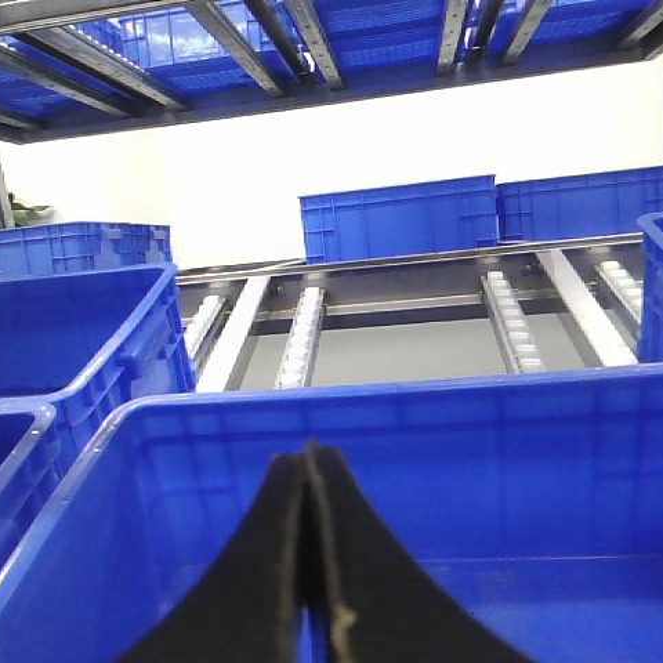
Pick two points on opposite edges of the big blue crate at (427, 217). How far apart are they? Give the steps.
Actual size ≈ 42.3 cm
Edge pixels: (303, 231), (494, 210)
Apparent size = √((494 - 303)² + (231 - 210)²) = 192 px
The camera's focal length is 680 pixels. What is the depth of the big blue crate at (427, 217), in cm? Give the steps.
Depth = focal length × actual size / apparent size = 680 × 42.3 / 192 = 149.8 cm
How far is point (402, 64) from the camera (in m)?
2.05
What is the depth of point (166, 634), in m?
0.07
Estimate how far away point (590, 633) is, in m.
0.47
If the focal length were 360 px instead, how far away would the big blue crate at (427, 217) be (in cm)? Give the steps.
Depth = focal length × actual size / apparent size = 360 × 42.3 / 192 = 79.3 cm
